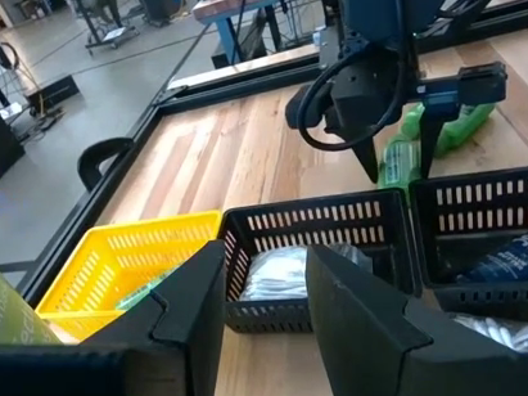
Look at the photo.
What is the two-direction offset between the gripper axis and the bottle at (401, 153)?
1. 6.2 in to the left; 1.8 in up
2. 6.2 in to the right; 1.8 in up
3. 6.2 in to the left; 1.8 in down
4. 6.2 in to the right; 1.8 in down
4.
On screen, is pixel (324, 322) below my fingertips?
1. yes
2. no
1.
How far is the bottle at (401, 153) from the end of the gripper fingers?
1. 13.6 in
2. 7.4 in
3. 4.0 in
1.
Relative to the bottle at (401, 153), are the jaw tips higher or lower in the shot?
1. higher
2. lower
2.
